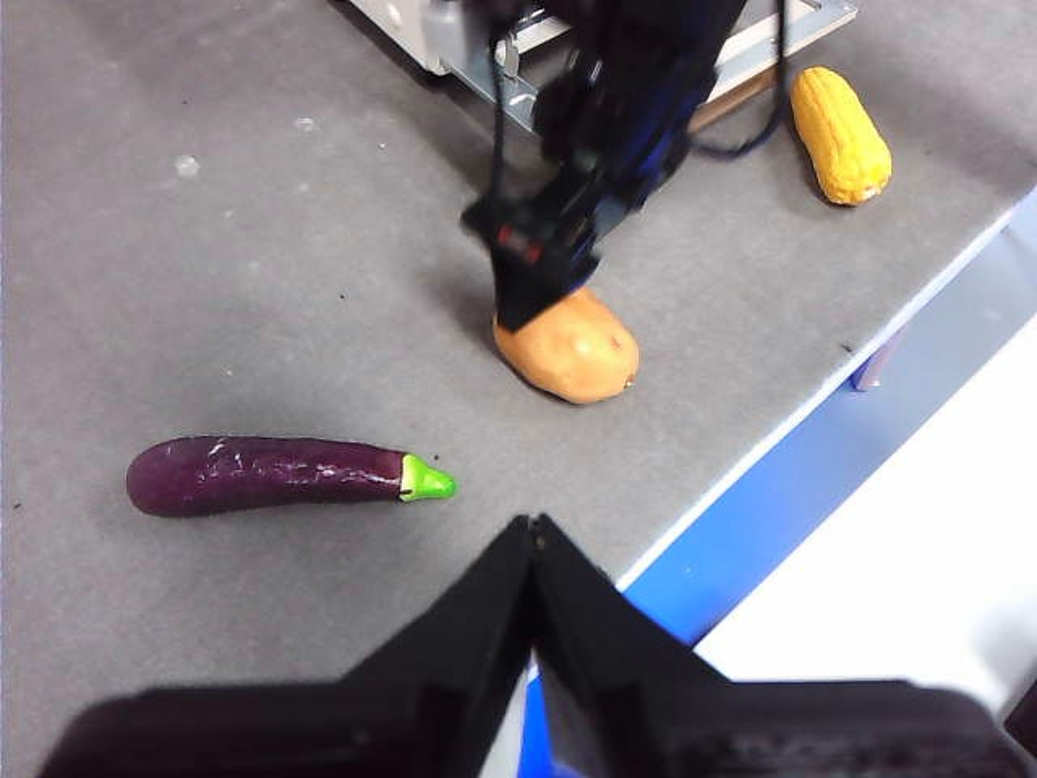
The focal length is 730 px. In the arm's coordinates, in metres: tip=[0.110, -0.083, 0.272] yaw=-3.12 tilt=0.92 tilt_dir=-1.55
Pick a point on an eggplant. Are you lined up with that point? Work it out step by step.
Eggplant: at (185, 477)
Going straight down, the gripper lands at: (533, 757)
Error right in the picture: about -0.176 m
Error up in the picture: about 0.125 m
Picture right, in the arm's axes = (cos(yaw), sin(yaw)) = (cos(-3.12), sin(-3.12)) = (-1.000, -0.022)
Picture up, in the arm's axes = (-sin(yaw), cos(yaw)) = (0.022, -1.000)
Move = error right * picture right + error up * picture up = -0.176 * (-1.000, -0.022) + 0.125 * (0.022, -1.000) = (0.179, -0.121) m
Goal = tip + move = (0.110, -0.083) + (0.179, -0.121) = (0.289, -0.204) m
Length of the move = sqrt(0.179^2 + (-0.121)^2) = 0.216 m
Lined up (within 0.02 m)? 0.216 >= 0.02, so no
